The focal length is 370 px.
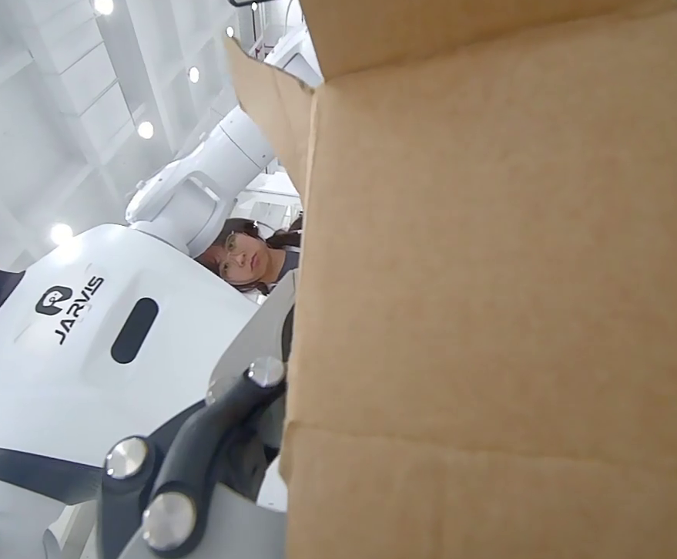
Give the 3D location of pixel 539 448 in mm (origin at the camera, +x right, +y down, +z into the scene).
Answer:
(29, 25, 54)

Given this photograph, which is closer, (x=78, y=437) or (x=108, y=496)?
(x=108, y=496)

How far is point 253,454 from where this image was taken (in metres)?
0.073

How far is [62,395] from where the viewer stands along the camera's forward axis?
30.2 cm

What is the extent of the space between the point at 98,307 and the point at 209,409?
32.7 centimetres

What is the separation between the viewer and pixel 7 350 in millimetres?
306

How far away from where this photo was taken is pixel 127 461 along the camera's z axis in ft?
0.224

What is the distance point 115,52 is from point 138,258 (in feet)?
18.626

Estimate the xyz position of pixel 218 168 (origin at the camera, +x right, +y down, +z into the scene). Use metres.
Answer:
(-0.174, -0.159, 0.507)

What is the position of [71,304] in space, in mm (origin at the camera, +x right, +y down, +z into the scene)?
(-252, 23, 326)

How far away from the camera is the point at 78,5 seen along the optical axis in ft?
12.194

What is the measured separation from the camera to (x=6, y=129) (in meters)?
3.513

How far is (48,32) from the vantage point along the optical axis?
350.3 cm

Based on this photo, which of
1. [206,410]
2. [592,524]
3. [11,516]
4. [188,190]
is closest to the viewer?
[592,524]

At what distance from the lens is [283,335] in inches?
3.86

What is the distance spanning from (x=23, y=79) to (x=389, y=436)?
534.9cm

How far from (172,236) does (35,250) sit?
4808mm

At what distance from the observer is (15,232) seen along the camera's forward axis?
379.4 centimetres

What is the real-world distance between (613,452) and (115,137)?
5800mm

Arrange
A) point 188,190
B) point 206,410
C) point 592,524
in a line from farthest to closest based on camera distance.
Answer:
point 188,190 → point 206,410 → point 592,524

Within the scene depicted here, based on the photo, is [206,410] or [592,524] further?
[206,410]

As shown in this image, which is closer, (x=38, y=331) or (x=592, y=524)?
(x=592, y=524)

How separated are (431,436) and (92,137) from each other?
559.4 cm
